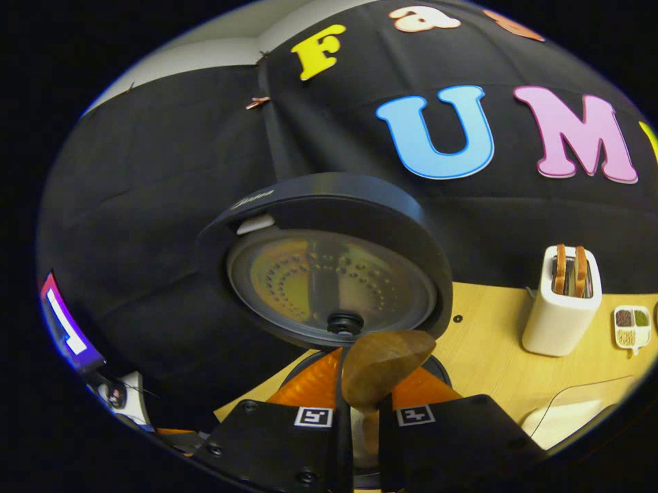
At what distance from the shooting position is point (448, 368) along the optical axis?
341 millimetres

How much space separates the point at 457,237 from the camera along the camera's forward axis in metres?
0.580

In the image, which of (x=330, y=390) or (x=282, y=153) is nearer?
(x=330, y=390)

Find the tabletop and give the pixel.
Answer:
[489,356]

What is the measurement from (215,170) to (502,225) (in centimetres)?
102.9

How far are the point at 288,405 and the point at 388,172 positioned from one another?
627 millimetres

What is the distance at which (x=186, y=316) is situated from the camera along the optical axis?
834 millimetres

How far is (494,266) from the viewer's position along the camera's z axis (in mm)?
563

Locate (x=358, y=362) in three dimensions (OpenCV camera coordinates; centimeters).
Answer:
(1.0, 5.3, 7.7)

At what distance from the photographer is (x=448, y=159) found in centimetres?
48.2

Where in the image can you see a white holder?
(561, 315)

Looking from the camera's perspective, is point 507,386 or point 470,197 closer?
point 507,386

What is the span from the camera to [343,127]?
56.6 cm

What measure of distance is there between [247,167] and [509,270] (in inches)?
39.97

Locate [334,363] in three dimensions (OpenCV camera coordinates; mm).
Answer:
(1, 79, 114)

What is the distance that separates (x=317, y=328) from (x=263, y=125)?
2.749 ft

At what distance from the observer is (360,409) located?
75 millimetres

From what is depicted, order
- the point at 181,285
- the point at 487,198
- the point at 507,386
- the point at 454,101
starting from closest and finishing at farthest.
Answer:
the point at 507,386
the point at 454,101
the point at 487,198
the point at 181,285

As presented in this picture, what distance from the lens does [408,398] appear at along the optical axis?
0.237 feet
